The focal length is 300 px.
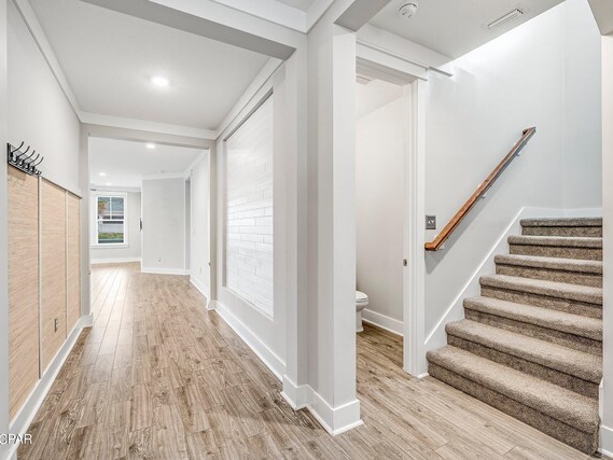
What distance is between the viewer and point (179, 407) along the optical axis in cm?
188

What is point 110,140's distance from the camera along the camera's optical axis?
15.1 ft

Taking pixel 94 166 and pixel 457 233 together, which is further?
pixel 94 166

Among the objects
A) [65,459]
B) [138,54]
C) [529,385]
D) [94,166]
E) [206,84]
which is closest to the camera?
[65,459]

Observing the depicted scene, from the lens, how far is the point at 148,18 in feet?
5.27

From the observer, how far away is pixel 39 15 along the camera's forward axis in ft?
5.96

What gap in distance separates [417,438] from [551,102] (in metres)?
3.54

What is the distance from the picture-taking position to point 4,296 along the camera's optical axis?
4.28 ft

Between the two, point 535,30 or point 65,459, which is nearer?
point 65,459

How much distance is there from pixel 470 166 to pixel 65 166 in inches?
145

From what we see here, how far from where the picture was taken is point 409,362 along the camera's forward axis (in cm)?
232

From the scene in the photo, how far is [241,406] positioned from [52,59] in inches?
114

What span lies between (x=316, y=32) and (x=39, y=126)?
2.01 m

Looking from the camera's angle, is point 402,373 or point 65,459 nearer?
point 65,459

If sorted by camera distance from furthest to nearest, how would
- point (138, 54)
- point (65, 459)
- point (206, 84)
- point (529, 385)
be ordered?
1. point (206, 84)
2. point (138, 54)
3. point (529, 385)
4. point (65, 459)

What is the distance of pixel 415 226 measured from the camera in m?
2.26

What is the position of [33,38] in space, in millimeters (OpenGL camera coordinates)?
(-1770, 1245, -1876)

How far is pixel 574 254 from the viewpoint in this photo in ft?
8.27

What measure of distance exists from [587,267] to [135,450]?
10.3ft

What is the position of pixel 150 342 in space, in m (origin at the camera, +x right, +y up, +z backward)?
(-1.58, -1.13, -2.95)

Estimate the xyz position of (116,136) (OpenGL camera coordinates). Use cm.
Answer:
(-233, 115, -358)

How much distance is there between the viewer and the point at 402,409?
187 centimetres

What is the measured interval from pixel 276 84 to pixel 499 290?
8.26 feet
